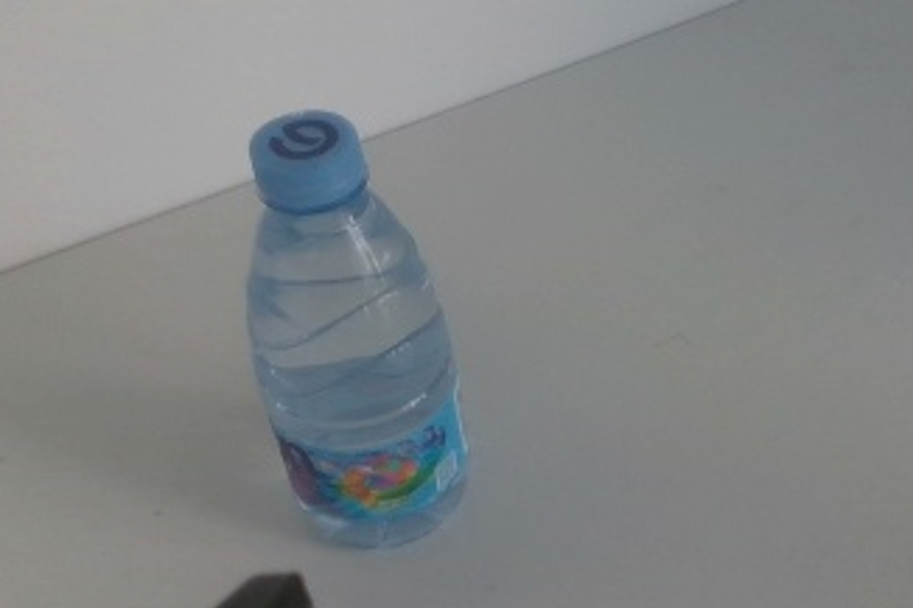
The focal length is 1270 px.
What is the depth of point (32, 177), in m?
0.571
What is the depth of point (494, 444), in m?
0.500
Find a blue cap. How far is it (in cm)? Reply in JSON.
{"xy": [306, 158], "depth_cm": 36.6}
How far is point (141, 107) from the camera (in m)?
0.579
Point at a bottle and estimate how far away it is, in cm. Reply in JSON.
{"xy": [357, 371], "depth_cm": 40.3}
